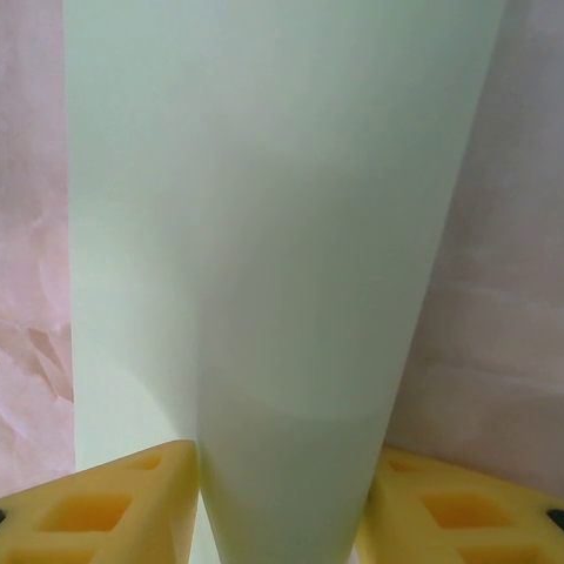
Question: how far ahead along the gripper direction is the creased green paper sheet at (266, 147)
Measure in centimeters. Roughly is fine. Leave out the unit.
Answer: 1

Question: In the gripper's frame of reference, is the creased green paper sheet up or down from the jaws' axis, and how much, in centimeters? Roughly is fine. Leave out the unit. Use signs: + is down.
Answer: -6

